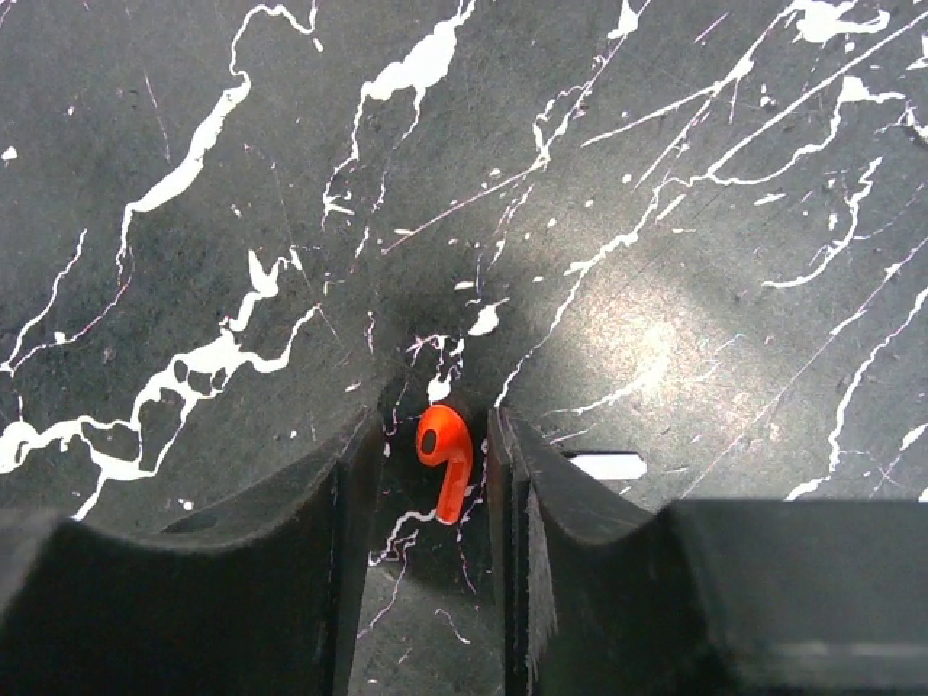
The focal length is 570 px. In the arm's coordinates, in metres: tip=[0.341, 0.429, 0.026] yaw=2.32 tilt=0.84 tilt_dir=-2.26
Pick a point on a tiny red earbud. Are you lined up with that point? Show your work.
Tiny red earbud: pixel (442, 435)
Where the gripper would land, going straight down: (434, 417)
Offset right in the image ≈ 0.003 m
Offset up in the image ≈ -0.004 m
Image right, in the arm's axes = (cos(yaw), sin(yaw)) = (cos(2.32), sin(2.32)) = (-0.681, 0.732)
Image up, in the arm's axes = (-sin(yaw), cos(yaw)) = (-0.732, -0.681)
Move = offset right × image right + offset up × image up = 0.003 × (-0.681, 0.732) + (-0.004) × (-0.732, -0.681) = (0.001, 0.005) m
Target = tip + move = (0.341, 0.429) + (0.001, 0.005) = (0.342, 0.434) m
Distance to move = √(0.001² + 0.005²) = 0.005 m
Lined up (within 0.02 m)? 0.005 < 0.02, so yes
